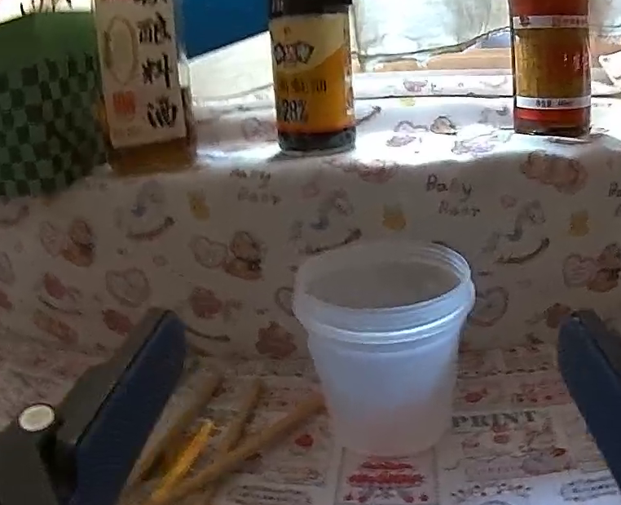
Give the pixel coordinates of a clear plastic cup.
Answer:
(383, 341)

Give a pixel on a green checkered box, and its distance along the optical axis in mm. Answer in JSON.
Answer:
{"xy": [0, 113], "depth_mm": 307}

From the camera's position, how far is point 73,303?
0.38m

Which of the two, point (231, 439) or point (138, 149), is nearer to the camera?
point (231, 439)

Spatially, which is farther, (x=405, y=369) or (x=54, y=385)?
(x=54, y=385)

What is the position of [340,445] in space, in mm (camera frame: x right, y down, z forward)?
(15, 117, 285)

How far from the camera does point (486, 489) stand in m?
0.23

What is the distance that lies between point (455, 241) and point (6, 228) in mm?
354

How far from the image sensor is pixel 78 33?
33.1 centimetres

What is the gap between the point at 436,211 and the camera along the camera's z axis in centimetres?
31.6

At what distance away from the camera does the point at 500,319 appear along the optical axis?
34.4cm

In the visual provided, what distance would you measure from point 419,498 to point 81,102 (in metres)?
0.36

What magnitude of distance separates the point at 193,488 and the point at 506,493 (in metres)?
0.17

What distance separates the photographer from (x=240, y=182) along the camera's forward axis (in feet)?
1.08

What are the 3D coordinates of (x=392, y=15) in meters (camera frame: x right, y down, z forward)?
(0.048, -0.142, 0.274)

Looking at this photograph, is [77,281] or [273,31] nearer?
[273,31]

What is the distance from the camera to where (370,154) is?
339mm

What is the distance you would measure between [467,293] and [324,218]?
0.387 feet

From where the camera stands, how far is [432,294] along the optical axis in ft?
0.93
